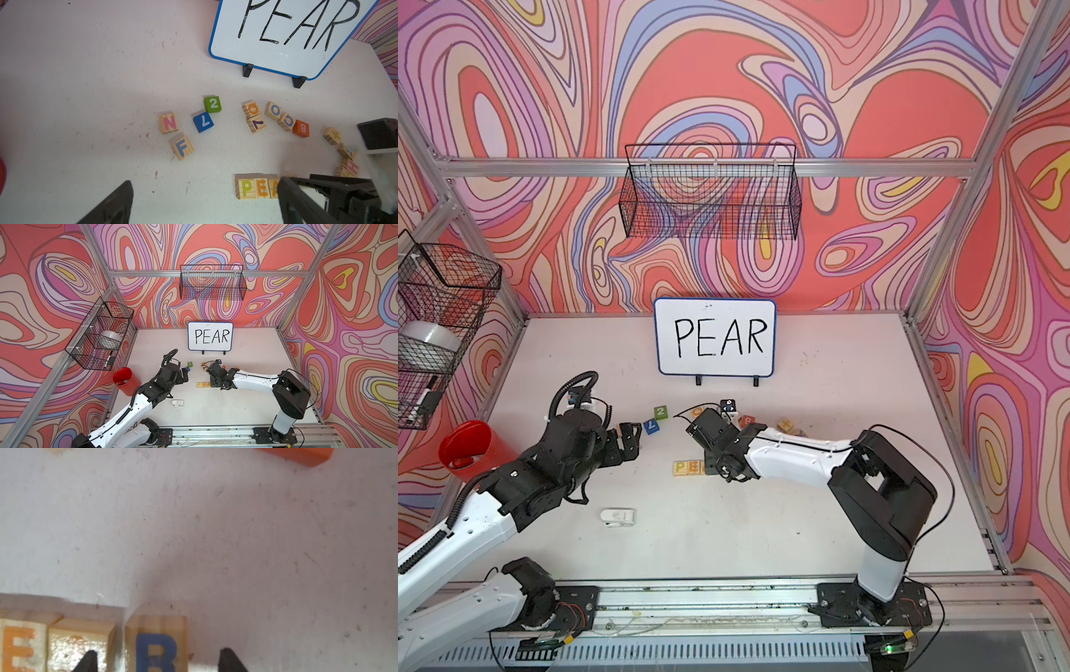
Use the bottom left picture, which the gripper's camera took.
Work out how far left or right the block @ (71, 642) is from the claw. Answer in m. 0.045 m left.
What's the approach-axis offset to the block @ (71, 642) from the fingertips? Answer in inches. I'd say 0.7 in.
